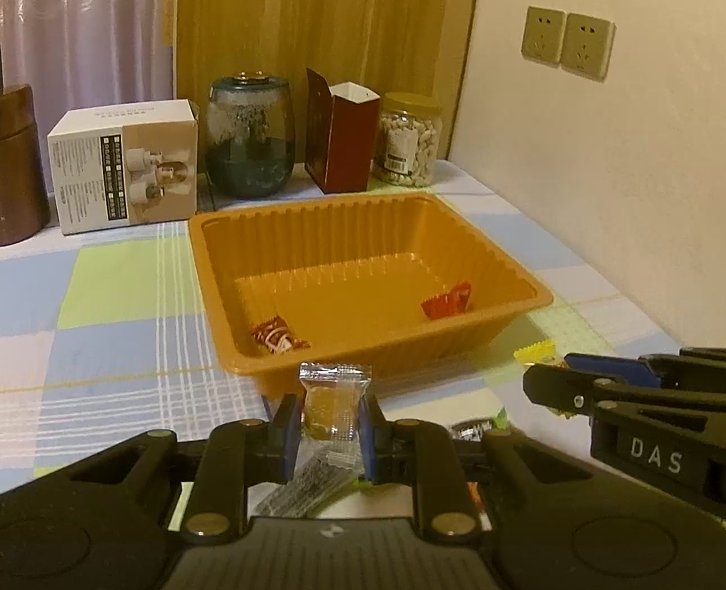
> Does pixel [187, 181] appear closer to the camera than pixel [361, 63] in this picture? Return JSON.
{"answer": true}
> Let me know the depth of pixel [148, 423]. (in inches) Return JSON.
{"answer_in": 10.2}
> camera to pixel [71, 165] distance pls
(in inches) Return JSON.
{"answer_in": 15.1}
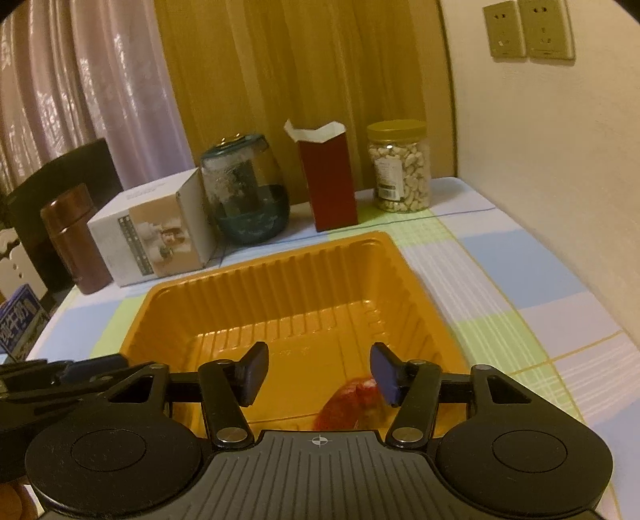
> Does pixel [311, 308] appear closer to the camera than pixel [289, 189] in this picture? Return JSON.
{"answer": true}
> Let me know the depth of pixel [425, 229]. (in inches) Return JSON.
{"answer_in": 16.4}
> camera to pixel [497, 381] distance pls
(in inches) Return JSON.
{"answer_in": 3.0}
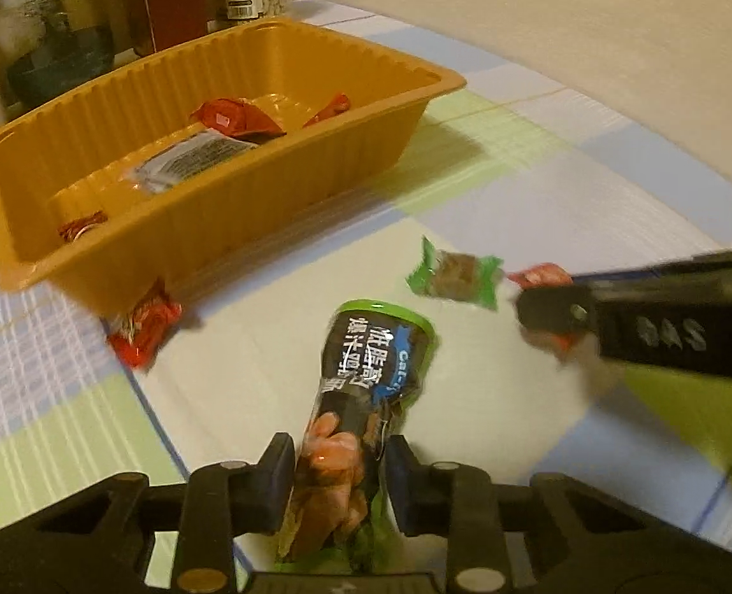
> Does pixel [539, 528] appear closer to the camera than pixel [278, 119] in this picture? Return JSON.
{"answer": true}
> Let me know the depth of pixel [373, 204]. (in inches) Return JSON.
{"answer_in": 11.1}
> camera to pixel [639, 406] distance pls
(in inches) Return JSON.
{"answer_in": 7.5}
